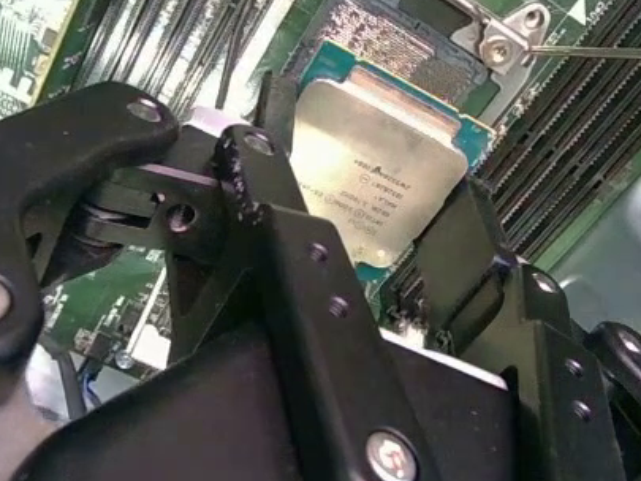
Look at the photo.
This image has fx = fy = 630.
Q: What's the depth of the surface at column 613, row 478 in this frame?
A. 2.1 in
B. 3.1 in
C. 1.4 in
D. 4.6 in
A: B.
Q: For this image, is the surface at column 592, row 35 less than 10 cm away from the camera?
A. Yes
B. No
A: B.
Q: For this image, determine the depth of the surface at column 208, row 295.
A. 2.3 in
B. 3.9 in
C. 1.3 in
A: B.
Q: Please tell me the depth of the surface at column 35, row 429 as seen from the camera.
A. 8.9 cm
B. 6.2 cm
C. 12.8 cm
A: B.
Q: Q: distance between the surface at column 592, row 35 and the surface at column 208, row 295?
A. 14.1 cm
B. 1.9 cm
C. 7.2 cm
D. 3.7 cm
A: A.
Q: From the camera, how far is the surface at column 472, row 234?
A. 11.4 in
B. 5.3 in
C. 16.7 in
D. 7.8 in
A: B.
